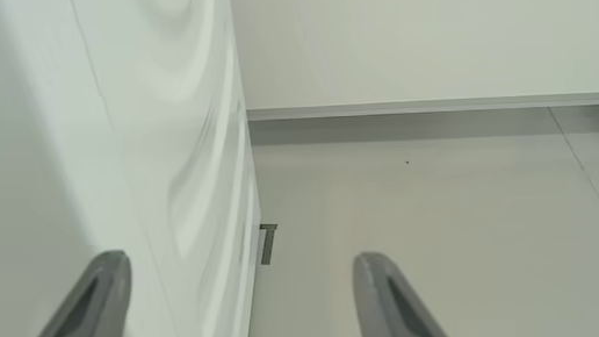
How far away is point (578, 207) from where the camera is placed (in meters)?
0.760

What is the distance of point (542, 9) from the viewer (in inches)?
30.91

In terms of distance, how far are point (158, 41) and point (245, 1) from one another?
478 mm

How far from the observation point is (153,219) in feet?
0.959

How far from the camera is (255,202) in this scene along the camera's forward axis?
73.4 cm

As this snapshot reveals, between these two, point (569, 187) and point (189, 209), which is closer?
point (189, 209)

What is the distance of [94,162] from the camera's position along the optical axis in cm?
22.1

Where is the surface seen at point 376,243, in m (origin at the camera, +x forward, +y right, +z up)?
(0.719, 0.094, -0.093)

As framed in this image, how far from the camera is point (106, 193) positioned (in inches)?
9.09

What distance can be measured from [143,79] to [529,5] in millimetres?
637

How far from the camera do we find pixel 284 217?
0.777 metres

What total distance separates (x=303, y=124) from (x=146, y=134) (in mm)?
696

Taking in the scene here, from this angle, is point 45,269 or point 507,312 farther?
point 507,312

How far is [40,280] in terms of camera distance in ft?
0.745

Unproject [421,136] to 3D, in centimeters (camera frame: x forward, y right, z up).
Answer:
(91.8, 18.6, 4.7)

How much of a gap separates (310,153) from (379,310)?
0.815 m

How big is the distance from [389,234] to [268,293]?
0.176m

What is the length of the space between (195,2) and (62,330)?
0.367 m

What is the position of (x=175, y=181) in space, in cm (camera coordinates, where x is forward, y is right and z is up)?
(33.9, -7.4, -0.8)

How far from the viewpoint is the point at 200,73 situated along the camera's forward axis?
419mm

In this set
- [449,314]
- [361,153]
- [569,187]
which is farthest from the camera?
[361,153]

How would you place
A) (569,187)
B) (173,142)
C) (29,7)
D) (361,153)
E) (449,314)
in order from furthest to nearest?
(361,153)
(569,187)
(449,314)
(173,142)
(29,7)

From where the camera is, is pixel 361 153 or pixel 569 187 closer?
pixel 569 187
